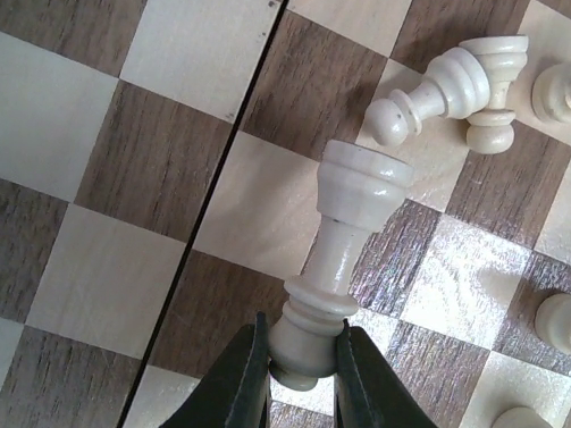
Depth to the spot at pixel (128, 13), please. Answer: approx. 9.9 cm
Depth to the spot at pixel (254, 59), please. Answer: approx. 10.4 cm
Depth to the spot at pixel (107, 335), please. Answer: approx. 10.9 cm
